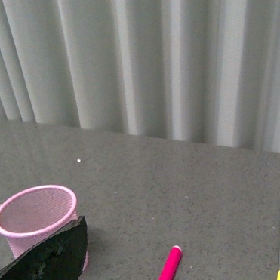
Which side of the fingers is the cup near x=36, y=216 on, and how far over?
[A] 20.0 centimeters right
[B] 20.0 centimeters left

B

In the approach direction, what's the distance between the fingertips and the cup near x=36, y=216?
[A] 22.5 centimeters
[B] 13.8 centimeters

A

